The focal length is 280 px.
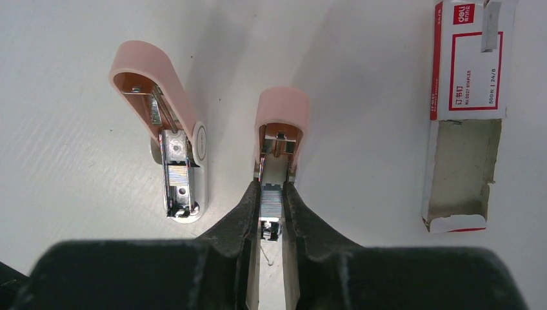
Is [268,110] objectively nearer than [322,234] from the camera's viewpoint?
No

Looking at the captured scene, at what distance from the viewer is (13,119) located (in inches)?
6.92

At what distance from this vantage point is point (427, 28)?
0.166m

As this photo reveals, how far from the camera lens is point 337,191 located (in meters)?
0.180

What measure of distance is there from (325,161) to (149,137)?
0.114m

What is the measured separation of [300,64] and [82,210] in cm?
17.2

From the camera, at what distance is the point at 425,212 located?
177mm

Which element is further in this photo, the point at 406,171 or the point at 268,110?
the point at 406,171

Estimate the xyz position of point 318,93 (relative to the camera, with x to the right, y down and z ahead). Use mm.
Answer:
(27, -38, 172)

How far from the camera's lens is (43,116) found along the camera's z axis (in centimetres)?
17.5

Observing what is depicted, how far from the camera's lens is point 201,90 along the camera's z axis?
0.172 m

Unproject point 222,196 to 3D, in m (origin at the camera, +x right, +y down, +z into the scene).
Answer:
(-0.035, 0.027, 0.182)

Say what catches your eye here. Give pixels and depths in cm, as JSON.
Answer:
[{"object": "staple box", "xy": [469, 64], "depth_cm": 15.3}, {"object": "pink stapler", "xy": [282, 116], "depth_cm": 10.3}]

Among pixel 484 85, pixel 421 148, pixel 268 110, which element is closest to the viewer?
pixel 268 110

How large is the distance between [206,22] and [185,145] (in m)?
0.076

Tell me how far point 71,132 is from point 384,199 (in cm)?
20.7

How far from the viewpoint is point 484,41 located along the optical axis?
0.151 meters

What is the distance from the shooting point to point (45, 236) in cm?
18.7
